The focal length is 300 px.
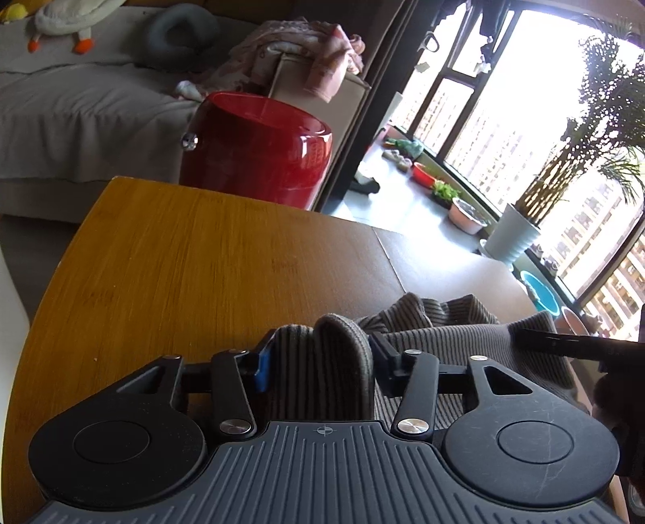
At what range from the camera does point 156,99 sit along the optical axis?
0.601m

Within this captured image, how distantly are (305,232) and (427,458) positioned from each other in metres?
0.234

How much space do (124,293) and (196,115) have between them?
1.224 feet

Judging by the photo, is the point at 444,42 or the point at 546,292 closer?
the point at 546,292

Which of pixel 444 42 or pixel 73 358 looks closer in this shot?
pixel 73 358

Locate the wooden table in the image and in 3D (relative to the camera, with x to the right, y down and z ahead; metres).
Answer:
[202, 262], at (-0.083, -0.002, 0.194)

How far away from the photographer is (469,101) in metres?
2.416

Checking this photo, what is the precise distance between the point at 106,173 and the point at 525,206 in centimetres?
216.1

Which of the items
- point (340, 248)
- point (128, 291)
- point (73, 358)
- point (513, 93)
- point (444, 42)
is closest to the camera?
point (73, 358)

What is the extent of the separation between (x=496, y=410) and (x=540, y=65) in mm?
2957

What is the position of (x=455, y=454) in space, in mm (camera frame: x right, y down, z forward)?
(27, 39, 49)

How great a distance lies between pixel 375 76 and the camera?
32.70 inches

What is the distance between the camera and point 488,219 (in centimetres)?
219.8

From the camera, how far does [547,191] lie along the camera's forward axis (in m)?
1.507

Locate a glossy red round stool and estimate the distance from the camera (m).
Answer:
(258, 145), 0.406 m

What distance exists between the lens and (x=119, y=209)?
195 millimetres

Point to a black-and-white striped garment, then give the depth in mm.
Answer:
(464, 335), 178 mm

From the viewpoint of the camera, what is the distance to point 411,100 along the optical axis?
129.08 inches

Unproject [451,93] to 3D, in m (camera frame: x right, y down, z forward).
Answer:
(1.381, -1.866, 2.669)

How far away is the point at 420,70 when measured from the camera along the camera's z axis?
147.0 centimetres
